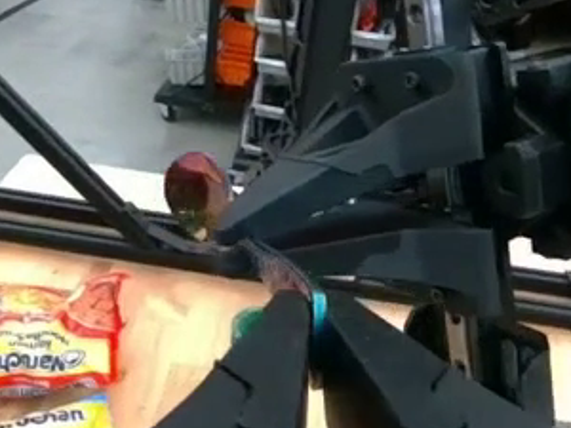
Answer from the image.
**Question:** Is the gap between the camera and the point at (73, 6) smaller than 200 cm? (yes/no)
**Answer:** no

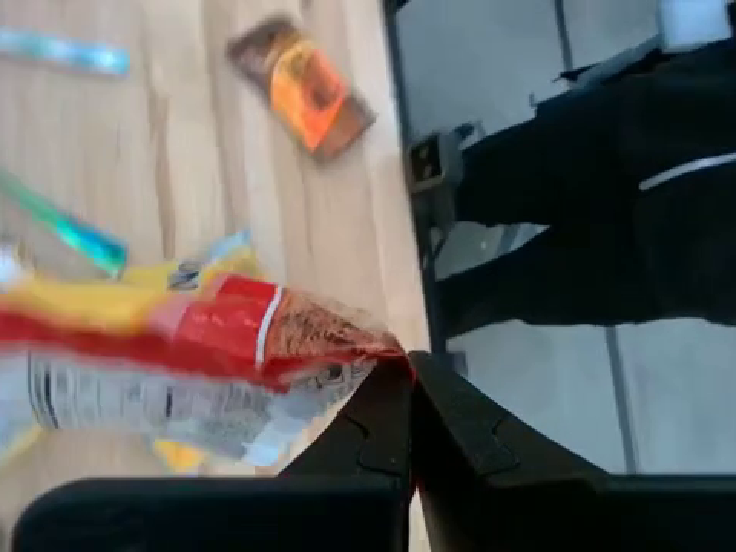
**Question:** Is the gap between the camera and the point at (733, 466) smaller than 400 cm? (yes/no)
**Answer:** yes

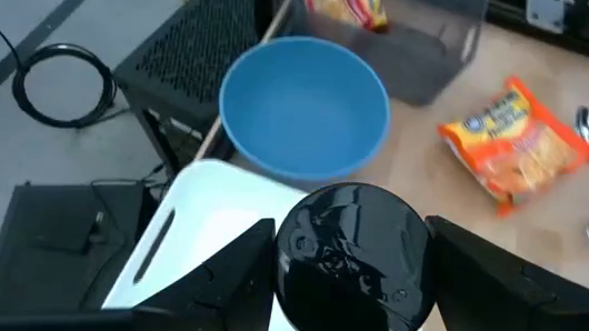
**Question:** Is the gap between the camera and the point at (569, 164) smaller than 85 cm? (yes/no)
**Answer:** yes

